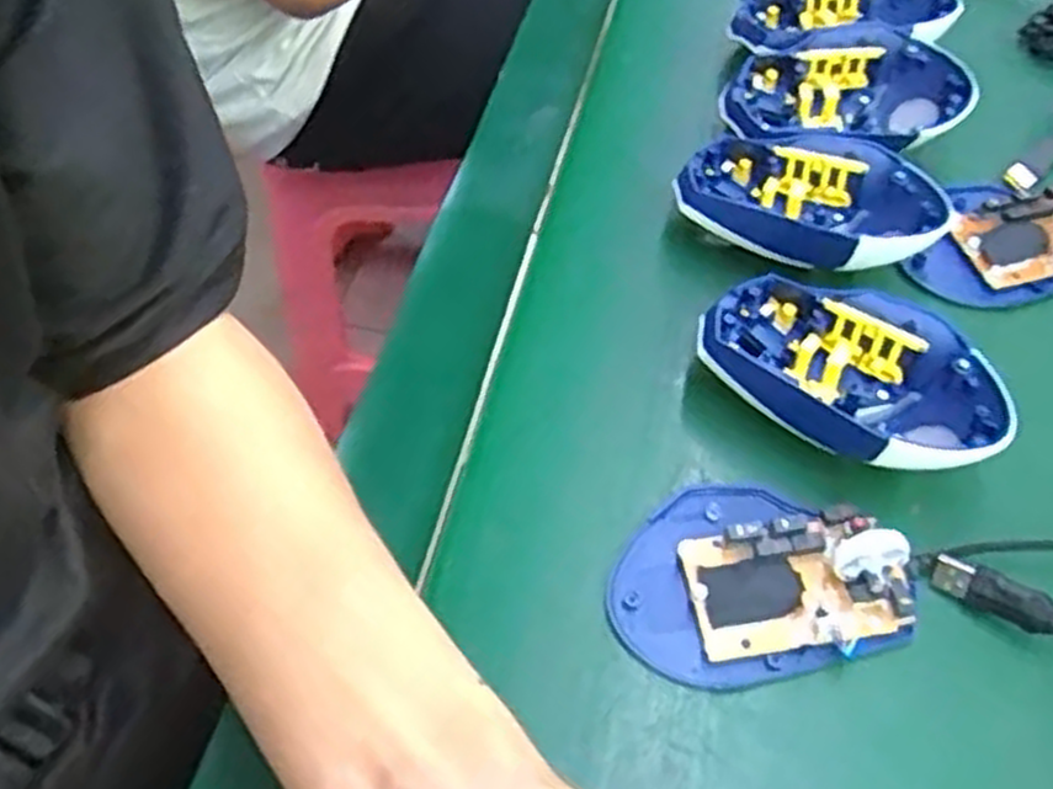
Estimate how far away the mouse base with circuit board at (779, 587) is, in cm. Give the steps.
Edge pixels: (606, 587), (916, 587)
Real size ≈ 11.3 cm
Size in pixels = 916 − 606 = 310 px
Focal length ≈ 960 px
Depth = focal length × real size / size in pixels = 960 × 11.3 / 310 = 35.0 cm
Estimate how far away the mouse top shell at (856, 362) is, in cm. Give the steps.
Edge pixels: (697, 328), (1017, 423)
Real size ≈ 13.8 cm
Size in pixels = √((1017 − 697)² + (423 − 328)²) = 334 px
Depth = focal length × real size / size in pixels = 960 × 13.8 / 334 = 39.7 cm
